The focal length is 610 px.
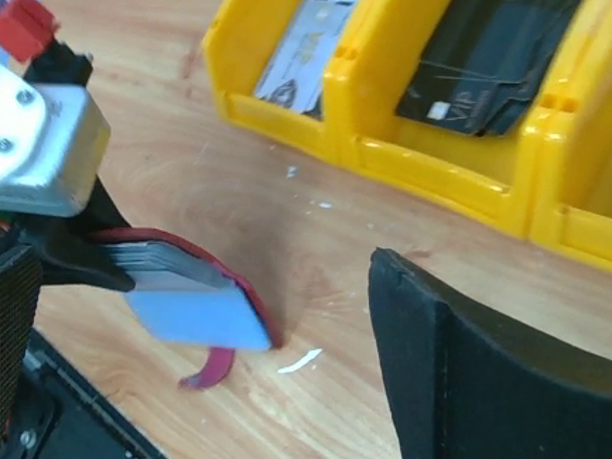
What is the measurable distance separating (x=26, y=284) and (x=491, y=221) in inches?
10.14

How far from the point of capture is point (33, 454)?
490 millimetres

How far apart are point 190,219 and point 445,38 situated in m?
0.233

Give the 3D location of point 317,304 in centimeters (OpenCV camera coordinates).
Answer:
(0.6, 4.8, 40.7)

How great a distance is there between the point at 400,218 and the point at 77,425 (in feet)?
1.011

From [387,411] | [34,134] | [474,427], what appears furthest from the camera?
[387,411]

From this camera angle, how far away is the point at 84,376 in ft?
1.636

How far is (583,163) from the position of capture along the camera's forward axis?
30.7 centimetres

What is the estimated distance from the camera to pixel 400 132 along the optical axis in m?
0.399

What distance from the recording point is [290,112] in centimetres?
40.5

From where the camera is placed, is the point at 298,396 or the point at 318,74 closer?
the point at 298,396

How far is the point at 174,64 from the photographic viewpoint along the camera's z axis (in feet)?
1.786

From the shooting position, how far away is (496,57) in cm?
36.7

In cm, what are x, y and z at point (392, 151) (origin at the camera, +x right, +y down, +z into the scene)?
(4.8, -4.5, 35.6)

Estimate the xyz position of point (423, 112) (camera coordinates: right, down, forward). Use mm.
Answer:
(70, -72, 380)

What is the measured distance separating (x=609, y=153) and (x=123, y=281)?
10.42 inches

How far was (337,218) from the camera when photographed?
1.368ft

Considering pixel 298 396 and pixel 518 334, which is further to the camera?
pixel 298 396

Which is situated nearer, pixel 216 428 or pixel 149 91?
pixel 216 428

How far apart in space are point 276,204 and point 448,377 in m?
0.347

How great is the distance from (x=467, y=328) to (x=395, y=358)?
0.117 feet

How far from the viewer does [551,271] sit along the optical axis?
0.344m

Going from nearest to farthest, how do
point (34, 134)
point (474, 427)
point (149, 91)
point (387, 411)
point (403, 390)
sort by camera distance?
point (474, 427), point (403, 390), point (34, 134), point (387, 411), point (149, 91)
